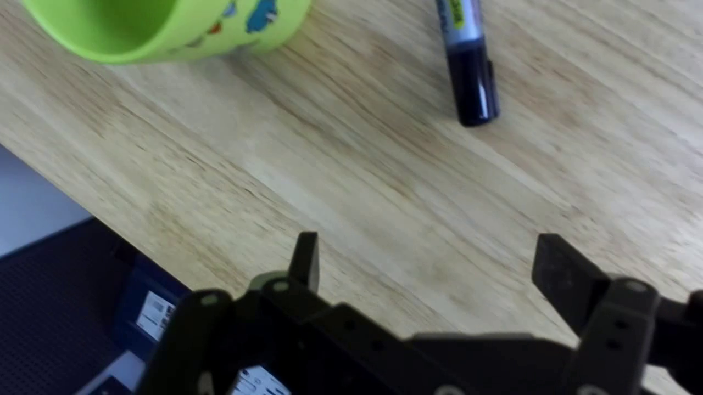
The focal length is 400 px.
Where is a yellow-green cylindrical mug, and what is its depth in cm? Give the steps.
Position in the image: (113, 30)
Edges: (46, 31), (294, 31)
Size in the image = 294 − 46 = 248 px
Physical size ≈ 10.7 cm
Depth = focal length × physical size / size in the image = 400 × 10.7 / 248 = 17.3 cm
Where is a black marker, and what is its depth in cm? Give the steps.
Position in the image: (472, 74)
Edges: (448, 64), (487, 57)
Size in the image = √((487 − 448)² + (64 − 57)²) = 40 px
Physical size ≈ 1.7 cm
Depth = focal length × physical size / size in the image = 400 × 1.7 / 40 = 17.0 cm
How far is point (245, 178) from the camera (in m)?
0.263
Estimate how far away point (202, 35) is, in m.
0.151
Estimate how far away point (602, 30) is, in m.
0.175
